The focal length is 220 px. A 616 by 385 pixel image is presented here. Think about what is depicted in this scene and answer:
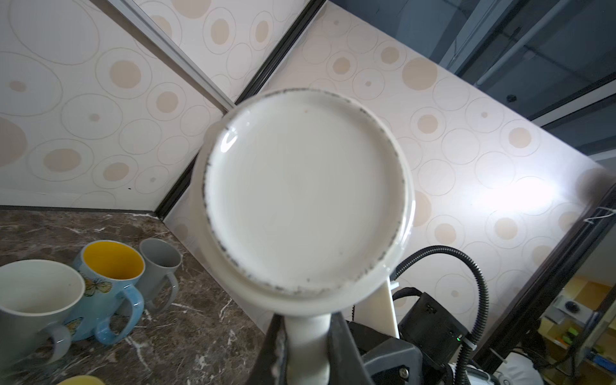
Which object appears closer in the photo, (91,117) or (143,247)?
(143,247)

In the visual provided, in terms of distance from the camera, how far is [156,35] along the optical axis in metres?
0.437

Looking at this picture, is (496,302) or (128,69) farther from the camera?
(496,302)

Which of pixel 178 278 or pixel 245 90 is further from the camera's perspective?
pixel 245 90

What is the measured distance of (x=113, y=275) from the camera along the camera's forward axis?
375 millimetres

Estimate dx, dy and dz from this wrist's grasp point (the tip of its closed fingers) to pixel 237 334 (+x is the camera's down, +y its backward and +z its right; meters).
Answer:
(0.285, -0.454, -0.172)

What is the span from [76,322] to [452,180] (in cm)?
86.3

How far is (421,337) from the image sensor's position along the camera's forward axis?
25.4 centimetres

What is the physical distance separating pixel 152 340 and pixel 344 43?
35.78 inches

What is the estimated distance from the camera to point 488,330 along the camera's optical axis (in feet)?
1.950

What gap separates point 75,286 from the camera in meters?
0.289

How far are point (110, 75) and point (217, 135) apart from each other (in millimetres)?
571

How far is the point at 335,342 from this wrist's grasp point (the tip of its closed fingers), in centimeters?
3.0

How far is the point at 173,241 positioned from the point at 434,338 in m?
0.704

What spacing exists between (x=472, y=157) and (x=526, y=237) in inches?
9.82

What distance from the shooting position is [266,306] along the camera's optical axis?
6.4 cm

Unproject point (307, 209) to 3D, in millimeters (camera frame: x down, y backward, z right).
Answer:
(5, -68, 1)

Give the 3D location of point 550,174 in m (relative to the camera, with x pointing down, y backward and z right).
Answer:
(-0.048, -0.604, 0.688)

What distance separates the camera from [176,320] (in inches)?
18.27

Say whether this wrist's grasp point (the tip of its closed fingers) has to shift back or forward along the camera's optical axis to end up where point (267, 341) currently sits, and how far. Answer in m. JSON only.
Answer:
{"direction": "back", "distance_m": 0.026}

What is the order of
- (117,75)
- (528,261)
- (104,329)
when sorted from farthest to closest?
(528,261) > (117,75) > (104,329)

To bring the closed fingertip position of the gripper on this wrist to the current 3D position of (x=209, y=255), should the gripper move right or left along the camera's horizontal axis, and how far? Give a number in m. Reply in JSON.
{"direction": "left", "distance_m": 0.028}

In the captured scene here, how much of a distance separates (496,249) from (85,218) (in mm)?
1076

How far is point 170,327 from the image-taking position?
1.450ft

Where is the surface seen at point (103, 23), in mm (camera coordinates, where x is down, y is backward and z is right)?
(-287, -391, -366)

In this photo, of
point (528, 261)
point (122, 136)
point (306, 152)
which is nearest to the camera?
point (306, 152)

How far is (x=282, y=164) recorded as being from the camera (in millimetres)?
70
